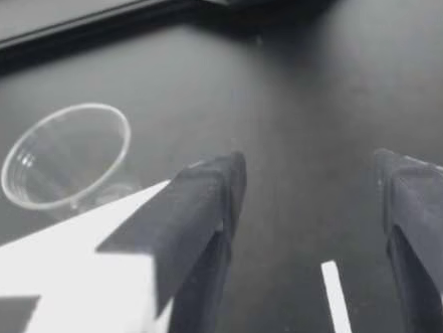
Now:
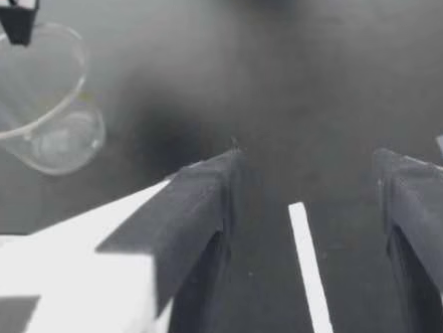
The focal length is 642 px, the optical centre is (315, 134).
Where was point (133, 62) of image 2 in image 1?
[176, 131]
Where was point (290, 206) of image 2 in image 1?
[323, 264]
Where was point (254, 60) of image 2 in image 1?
[288, 128]
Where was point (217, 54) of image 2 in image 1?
[253, 123]
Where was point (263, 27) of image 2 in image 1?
[296, 97]
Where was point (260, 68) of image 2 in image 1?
[293, 136]
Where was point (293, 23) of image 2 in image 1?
[323, 93]
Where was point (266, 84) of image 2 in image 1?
[299, 150]
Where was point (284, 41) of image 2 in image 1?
[315, 110]
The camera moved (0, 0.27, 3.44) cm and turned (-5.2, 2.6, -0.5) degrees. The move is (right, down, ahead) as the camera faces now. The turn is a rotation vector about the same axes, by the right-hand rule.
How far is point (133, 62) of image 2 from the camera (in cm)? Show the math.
In image 1: (176, 131)
Lens distortion: small
With the camera's turn undone = (176, 131) rotated by (5.2, -2.6, 0.5) degrees = (145, 71)
Disparity in x = 145 - 133 = 12 px
Pixels from centre = 145 - 315 = -170 px
Depth = (focal length * move right - pixels from centre * move ahead) / disparity = (642 * 0 - (-170) * 3.44) / 12 = (0 - (-584.8)) / 12 = 584.8 / 12 = 48.7 cm
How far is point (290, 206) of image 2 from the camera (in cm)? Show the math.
In image 1: (323, 264)
Lens distortion: small
With the camera's turn undone = (323, 264) rotated by (5.2, -2.6, 0.5) degrees = (293, 204)
Disparity in x = 293 - 290 = 3 px, too small to triangulate
Depth ~ 38.5 cm
